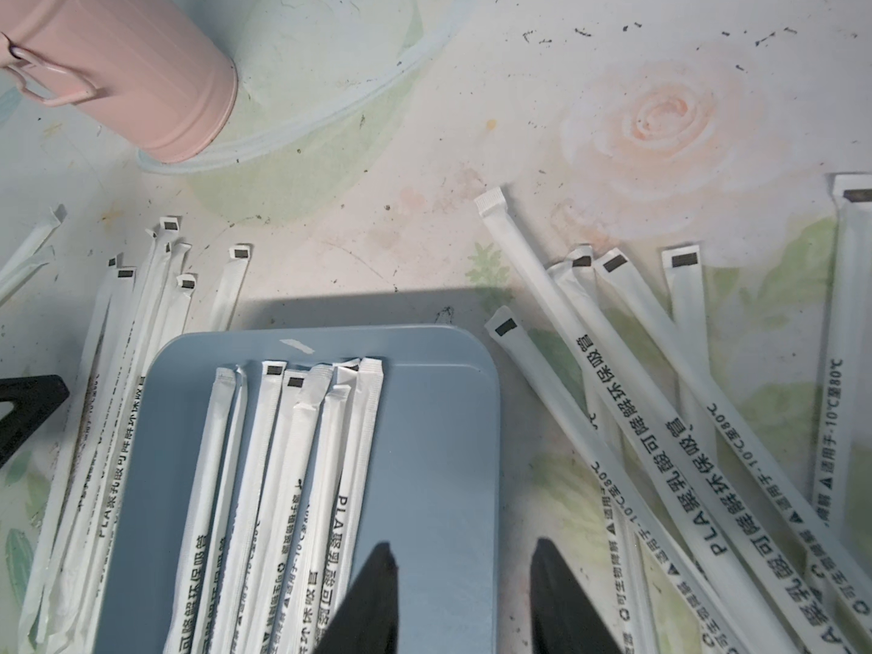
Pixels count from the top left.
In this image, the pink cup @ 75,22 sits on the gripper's left.
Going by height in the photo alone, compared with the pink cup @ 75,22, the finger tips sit lower.
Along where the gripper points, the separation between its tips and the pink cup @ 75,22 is 19.8 cm.
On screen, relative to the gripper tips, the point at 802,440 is higher.
